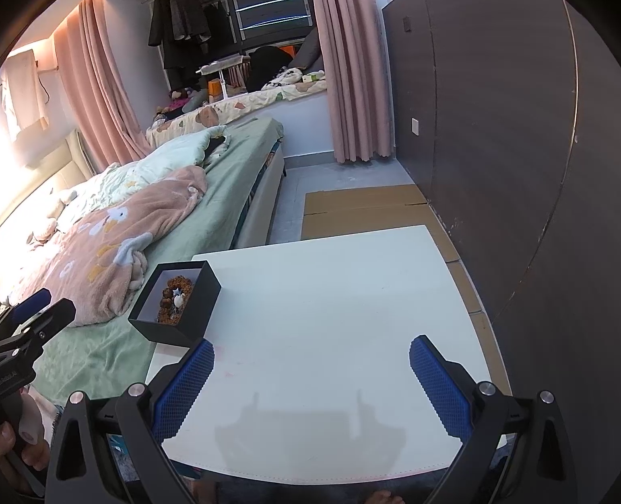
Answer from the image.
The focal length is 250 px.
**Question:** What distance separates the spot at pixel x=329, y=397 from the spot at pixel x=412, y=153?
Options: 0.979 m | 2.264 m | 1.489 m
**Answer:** 1.489 m

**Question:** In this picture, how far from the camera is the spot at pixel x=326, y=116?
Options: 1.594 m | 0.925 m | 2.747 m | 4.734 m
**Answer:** 1.594 m

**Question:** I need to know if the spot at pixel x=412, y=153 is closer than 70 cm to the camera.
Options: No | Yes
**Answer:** No

